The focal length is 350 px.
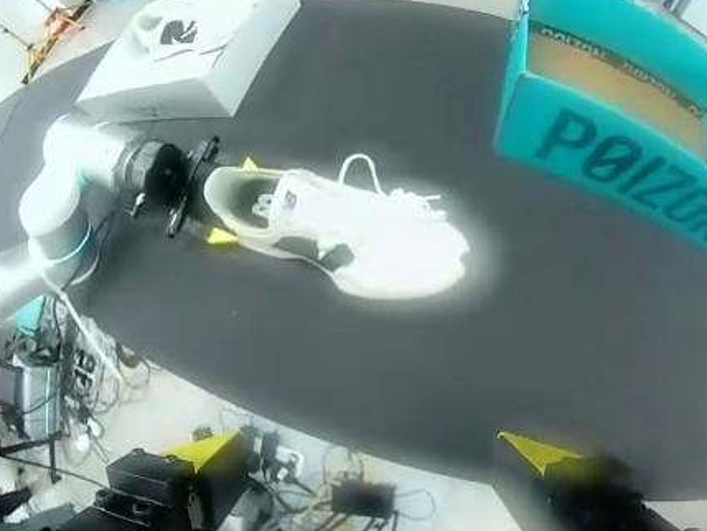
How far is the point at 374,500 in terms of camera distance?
91.7cm

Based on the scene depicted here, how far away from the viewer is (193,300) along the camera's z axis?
442 millimetres

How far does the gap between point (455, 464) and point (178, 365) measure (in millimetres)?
387

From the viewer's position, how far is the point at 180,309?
44.4 cm

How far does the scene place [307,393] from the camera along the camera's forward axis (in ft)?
1.281

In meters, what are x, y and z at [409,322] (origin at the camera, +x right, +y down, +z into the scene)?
(0.063, 0.064, 0.385)

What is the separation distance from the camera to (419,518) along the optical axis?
0.893 meters

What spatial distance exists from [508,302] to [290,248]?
24.9 cm

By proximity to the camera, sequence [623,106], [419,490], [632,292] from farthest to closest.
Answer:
1. [419,490]
2. [623,106]
3. [632,292]

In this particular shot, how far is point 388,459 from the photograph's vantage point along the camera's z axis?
1.184 ft

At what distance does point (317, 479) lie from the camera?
3.140 ft

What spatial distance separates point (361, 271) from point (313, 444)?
84.6 cm

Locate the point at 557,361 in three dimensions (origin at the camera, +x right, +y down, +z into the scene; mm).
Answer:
(239, 107, 345)

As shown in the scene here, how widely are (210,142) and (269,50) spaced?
232mm

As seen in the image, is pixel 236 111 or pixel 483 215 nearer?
pixel 483 215

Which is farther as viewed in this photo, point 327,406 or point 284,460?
point 284,460

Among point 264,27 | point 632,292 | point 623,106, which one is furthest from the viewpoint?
point 264,27

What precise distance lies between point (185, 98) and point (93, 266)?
30.7cm

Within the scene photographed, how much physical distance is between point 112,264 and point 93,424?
1.455 m

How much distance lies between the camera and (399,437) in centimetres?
36.2

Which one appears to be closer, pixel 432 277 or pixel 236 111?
pixel 432 277

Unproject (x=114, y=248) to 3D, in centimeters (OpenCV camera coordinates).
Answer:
(-40.7, -4.4, 49.4)

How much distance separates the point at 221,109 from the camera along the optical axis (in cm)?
47.3
